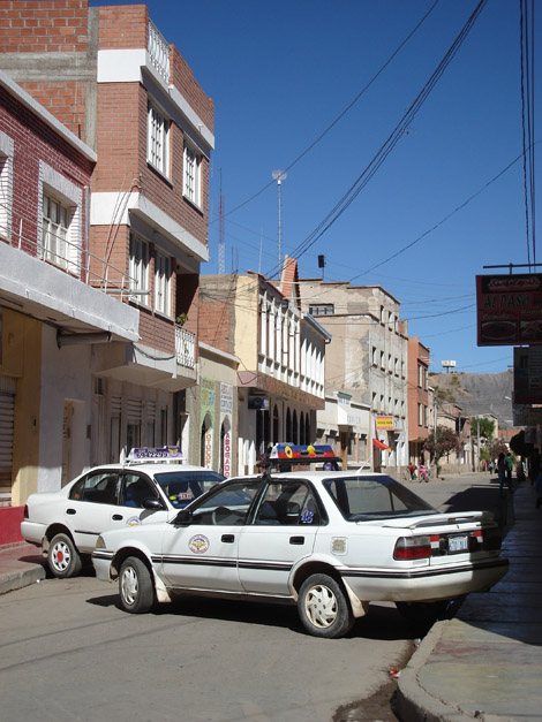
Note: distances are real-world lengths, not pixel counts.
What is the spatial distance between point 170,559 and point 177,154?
15.0 metres

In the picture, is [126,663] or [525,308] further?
[525,308]

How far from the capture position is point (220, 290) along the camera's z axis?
109 ft

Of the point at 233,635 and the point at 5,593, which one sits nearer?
the point at 233,635

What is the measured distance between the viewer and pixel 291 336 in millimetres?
41031

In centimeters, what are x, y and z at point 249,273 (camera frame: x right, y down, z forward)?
(-78, -322, 3375)

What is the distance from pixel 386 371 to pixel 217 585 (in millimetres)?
61394

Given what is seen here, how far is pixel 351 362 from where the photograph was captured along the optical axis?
64.9m

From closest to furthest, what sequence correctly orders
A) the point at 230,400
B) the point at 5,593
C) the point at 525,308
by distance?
the point at 5,593, the point at 525,308, the point at 230,400

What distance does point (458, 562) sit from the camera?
8.42m

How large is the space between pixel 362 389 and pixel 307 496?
182ft

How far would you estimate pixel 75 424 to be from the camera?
64.0 feet

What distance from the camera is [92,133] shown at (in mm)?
20078

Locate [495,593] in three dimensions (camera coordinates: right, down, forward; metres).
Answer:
(2.52, 2.62, 10.31)

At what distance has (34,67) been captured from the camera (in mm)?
20594

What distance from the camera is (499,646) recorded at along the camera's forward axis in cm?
746

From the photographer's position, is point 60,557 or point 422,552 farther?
point 60,557

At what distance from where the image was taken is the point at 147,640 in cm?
862

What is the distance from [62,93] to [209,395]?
36.1 feet

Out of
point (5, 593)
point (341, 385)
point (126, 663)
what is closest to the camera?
point (126, 663)

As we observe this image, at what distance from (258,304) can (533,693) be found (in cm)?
2856

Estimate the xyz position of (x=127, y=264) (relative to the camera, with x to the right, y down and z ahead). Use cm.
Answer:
(-307, -207, 1962)

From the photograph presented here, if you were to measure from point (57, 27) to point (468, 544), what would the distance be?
16.4 meters
